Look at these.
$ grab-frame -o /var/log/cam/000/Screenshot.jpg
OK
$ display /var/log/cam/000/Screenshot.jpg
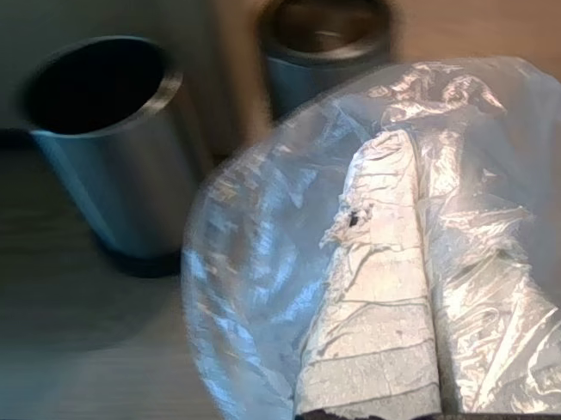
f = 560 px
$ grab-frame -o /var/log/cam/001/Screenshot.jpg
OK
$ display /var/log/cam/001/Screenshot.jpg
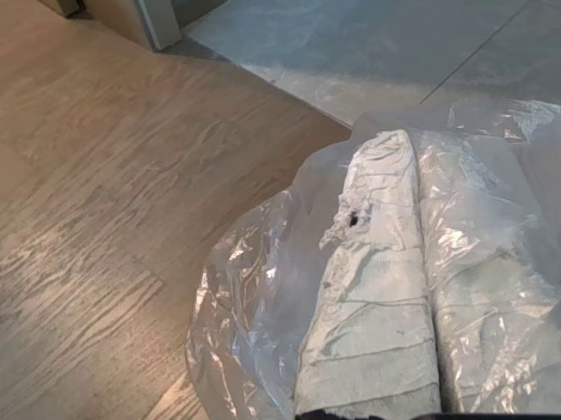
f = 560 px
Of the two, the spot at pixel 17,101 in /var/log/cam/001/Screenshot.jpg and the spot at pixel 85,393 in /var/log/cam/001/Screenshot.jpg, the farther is the spot at pixel 17,101 in /var/log/cam/001/Screenshot.jpg.
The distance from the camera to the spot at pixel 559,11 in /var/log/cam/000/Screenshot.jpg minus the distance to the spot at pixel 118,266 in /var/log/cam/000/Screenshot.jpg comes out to 26.7 centimeters.
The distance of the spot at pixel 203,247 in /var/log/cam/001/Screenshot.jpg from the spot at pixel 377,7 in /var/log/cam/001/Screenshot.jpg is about 76.0 centimeters.
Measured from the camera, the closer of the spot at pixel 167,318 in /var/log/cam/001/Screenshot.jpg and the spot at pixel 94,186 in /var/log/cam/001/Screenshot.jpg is the spot at pixel 167,318 in /var/log/cam/001/Screenshot.jpg.
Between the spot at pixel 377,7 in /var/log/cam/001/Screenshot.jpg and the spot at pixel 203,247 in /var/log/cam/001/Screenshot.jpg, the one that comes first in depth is the spot at pixel 203,247 in /var/log/cam/001/Screenshot.jpg.
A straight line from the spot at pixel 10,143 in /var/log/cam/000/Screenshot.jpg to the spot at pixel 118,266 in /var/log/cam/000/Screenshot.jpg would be 38.6 centimeters long.
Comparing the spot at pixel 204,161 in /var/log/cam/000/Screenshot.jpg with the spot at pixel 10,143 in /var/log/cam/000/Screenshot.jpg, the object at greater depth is the spot at pixel 10,143 in /var/log/cam/000/Screenshot.jpg.
